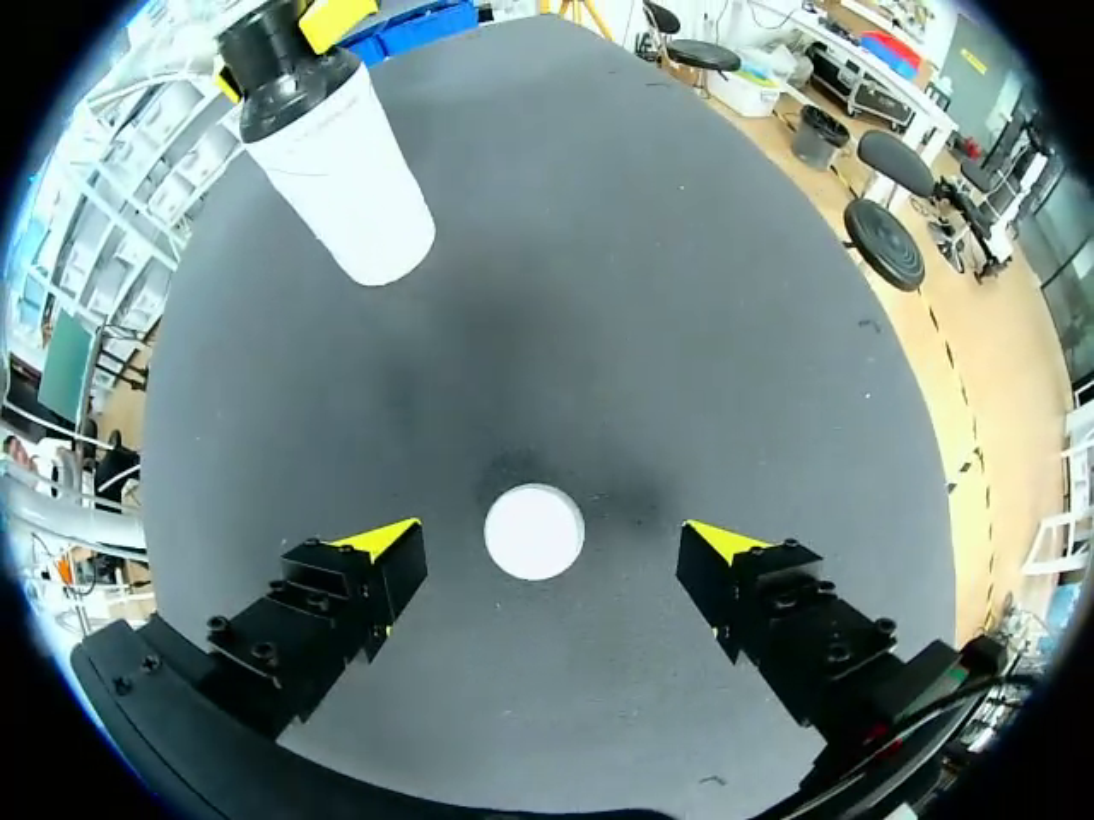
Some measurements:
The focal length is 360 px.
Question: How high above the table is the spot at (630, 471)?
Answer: 0.0 centimetres.

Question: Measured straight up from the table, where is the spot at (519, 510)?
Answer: 4.8 centimetres.

